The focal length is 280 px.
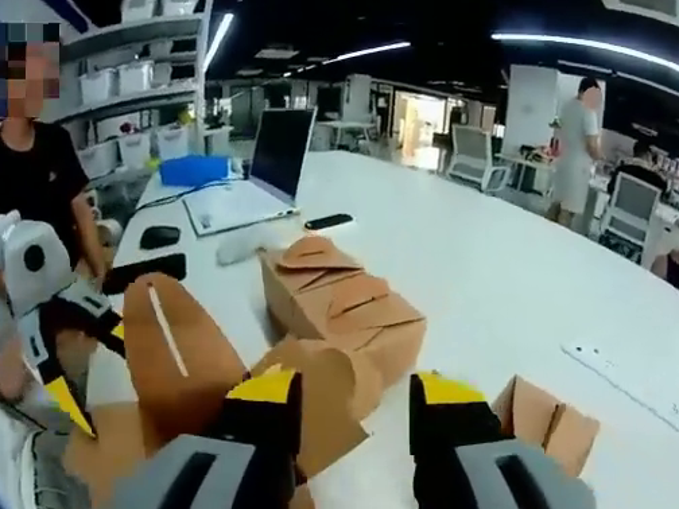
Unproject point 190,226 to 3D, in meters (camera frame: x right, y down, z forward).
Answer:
(-0.358, -0.062, 0.614)

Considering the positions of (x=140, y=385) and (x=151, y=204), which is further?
(x=151, y=204)

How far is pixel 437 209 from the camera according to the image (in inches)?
30.78

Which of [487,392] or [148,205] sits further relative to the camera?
[148,205]

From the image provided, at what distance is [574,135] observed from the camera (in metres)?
1.517

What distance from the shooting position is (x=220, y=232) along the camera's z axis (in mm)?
590

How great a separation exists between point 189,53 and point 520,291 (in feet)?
11.647

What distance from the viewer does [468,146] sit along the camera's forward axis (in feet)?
7.788

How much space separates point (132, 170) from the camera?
162.1cm

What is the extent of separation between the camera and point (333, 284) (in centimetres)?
29.3

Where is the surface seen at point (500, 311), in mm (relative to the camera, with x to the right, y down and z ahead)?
(243, 90, 378)

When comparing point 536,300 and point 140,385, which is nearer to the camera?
point 140,385

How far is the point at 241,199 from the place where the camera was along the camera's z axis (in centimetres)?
74.4

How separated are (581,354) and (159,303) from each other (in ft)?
1.588

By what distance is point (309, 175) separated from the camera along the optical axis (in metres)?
1.063

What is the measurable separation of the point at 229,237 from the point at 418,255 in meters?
0.387

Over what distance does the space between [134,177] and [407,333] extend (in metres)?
2.187

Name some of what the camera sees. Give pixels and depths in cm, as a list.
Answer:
- laptop (263, 173): 81.7 cm
